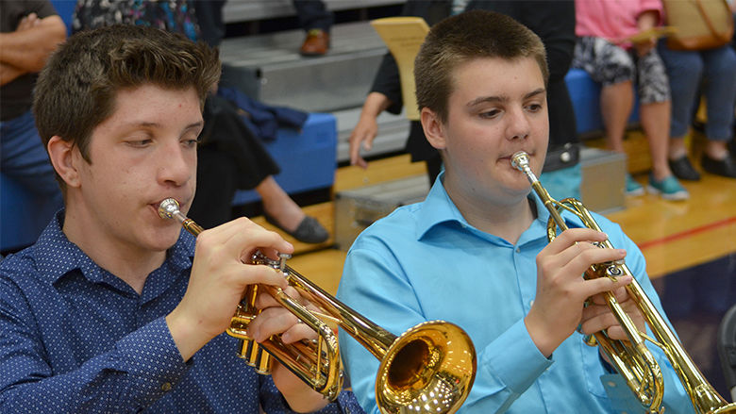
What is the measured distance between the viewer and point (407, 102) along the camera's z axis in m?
3.40

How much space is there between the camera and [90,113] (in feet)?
5.36

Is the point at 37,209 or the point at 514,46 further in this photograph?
the point at 37,209

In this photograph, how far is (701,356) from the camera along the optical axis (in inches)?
143

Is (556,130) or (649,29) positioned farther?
(649,29)

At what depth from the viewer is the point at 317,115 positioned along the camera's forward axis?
4992 mm

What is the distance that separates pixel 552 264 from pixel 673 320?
2.59 metres

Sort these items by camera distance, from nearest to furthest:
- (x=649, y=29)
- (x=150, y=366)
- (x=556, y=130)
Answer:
(x=150, y=366)
(x=556, y=130)
(x=649, y=29)

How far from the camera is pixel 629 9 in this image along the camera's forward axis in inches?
229

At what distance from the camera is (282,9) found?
232 inches

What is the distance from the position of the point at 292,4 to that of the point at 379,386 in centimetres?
462

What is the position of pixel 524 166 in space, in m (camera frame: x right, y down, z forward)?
(0.31, -0.08, 1.88)

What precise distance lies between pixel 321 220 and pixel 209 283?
11.2 ft

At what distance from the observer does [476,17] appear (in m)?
2.08

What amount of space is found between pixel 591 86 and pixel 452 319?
14.4ft

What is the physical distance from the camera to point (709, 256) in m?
4.77

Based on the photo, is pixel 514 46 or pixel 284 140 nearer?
pixel 514 46

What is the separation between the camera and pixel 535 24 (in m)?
3.19

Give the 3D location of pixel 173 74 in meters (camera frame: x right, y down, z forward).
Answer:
(-0.35, -0.24, 1.67)

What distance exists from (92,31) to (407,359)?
84cm

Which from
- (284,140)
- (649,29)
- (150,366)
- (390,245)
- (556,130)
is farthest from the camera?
(649,29)

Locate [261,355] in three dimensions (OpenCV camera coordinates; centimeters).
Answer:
(-18, 25, 161)

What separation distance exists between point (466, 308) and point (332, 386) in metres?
0.47
